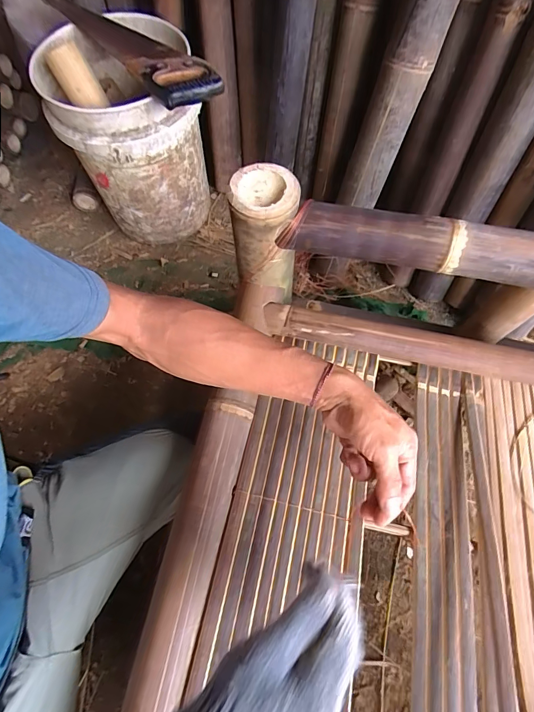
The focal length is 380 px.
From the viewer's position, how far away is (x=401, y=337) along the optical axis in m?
0.513

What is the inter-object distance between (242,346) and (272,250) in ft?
0.514

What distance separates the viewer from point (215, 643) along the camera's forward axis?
1.251ft

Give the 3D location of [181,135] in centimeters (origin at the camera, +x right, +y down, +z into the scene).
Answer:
(-16.9, -43.6, 74.2)

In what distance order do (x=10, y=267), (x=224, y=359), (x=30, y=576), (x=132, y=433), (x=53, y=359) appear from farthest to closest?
(x=53, y=359) → (x=132, y=433) → (x=30, y=576) → (x=224, y=359) → (x=10, y=267)

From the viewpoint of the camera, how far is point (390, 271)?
899mm

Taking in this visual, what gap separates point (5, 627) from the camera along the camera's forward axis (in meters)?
0.394

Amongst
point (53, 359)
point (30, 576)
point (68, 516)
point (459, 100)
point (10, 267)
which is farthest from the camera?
point (53, 359)

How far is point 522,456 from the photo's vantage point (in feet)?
1.534

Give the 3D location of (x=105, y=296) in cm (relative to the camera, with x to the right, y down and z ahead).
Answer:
(-14.5, -5.4, 33.7)

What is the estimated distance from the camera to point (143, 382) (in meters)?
0.840

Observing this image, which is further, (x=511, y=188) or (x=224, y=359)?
(x=511, y=188)

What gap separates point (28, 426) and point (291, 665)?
76.1 cm

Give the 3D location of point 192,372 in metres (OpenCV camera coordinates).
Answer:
(-0.077, 0.018, 0.394)

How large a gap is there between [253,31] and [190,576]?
92.2 cm

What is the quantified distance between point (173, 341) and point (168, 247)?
0.691 m

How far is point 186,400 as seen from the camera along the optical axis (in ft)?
2.686

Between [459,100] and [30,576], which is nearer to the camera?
[30,576]

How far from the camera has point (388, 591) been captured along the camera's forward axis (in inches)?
26.99

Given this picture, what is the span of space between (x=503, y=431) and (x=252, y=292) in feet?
1.266

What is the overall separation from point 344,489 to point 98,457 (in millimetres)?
326

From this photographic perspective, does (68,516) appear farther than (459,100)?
No

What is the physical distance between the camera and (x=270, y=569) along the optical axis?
0.414 meters
